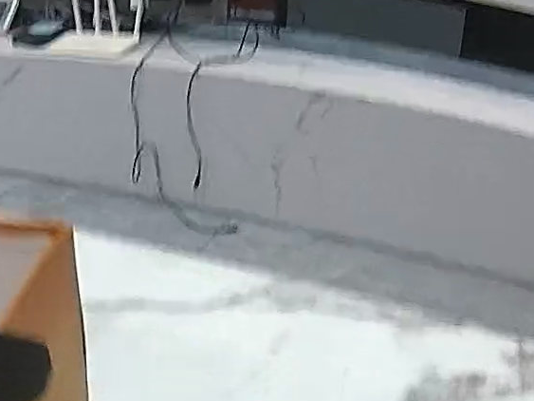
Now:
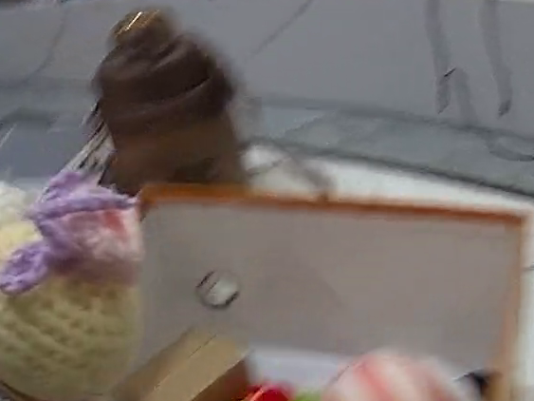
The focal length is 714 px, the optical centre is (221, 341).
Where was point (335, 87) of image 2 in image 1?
[35, 157]
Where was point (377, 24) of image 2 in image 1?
[81, 95]
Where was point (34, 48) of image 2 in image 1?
out of view
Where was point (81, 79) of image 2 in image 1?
out of view
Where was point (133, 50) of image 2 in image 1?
out of view
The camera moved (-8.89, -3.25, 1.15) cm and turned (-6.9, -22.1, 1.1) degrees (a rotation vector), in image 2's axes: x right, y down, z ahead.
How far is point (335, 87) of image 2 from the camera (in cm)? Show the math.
Same point in image 1: (35, 157)
Lens distortion: too large to triangulate
Depth by eye: about 155.2 cm
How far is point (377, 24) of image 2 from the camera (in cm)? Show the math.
Same point in image 1: (81, 95)
Lens distortion: too large to triangulate
Depth by eye: about 137.1 cm
